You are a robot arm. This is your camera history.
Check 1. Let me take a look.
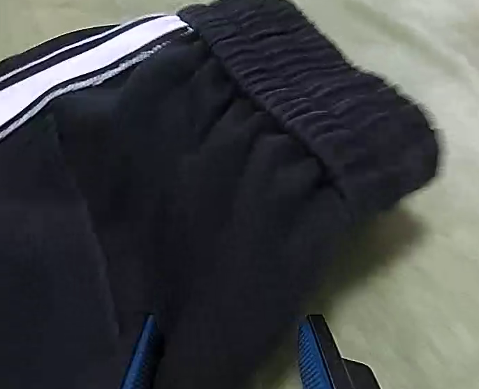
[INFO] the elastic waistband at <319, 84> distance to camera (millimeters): 165
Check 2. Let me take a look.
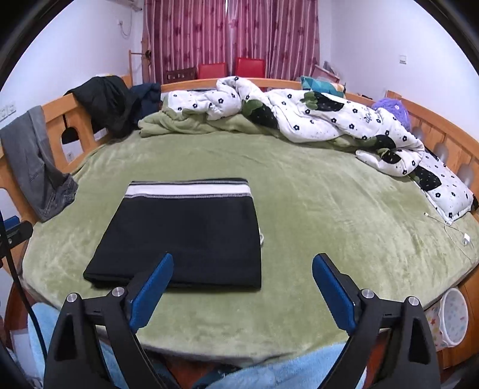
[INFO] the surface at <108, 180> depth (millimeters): 551
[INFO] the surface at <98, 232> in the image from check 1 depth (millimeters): 160
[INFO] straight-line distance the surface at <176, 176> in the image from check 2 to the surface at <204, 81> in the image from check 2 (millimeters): 785
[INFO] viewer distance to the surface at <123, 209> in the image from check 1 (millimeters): 161
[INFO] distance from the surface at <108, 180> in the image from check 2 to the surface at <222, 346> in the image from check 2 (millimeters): 652
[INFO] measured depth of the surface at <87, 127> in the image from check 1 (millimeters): 180
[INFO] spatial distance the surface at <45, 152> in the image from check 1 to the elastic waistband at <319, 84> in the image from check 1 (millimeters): 123
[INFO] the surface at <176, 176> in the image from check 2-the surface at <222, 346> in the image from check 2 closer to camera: surface at <222, 346> in the image from check 2
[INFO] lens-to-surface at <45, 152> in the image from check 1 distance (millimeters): 182
